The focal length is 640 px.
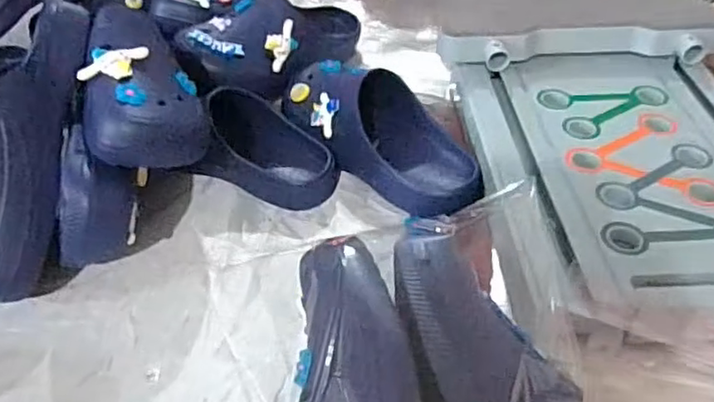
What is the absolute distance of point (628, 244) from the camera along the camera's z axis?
0.550 m

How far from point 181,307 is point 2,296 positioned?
0.151 meters

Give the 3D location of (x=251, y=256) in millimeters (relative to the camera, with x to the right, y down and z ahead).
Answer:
(-108, 56, 651)

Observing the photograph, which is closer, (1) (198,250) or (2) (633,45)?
(1) (198,250)

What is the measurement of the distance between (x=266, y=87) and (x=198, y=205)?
0.599 feet

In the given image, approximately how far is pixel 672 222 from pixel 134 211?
492mm

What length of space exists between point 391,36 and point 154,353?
605mm

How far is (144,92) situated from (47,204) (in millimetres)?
134

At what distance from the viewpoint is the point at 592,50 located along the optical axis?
29.98 inches

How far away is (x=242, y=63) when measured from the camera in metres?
0.777

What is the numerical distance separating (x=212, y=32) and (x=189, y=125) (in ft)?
0.737

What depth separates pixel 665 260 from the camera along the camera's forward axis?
1.762ft

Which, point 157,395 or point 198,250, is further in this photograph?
point 198,250

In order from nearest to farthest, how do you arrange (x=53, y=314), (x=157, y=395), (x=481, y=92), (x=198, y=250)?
1. (x=157, y=395)
2. (x=53, y=314)
3. (x=198, y=250)
4. (x=481, y=92)

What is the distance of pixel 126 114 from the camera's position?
55.0 cm

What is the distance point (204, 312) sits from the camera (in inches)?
23.22

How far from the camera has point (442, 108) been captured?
84.7 cm

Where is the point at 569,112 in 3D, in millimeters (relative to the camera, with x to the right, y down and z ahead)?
(231, -96, 697)

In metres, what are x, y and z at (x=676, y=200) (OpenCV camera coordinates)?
(0.298, 0.000, 0.596)

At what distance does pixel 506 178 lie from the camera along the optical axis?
624 millimetres

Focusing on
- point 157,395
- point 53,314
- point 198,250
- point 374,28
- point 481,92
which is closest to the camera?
point 157,395

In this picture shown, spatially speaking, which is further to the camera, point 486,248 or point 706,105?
point 706,105

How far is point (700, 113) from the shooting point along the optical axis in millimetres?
697
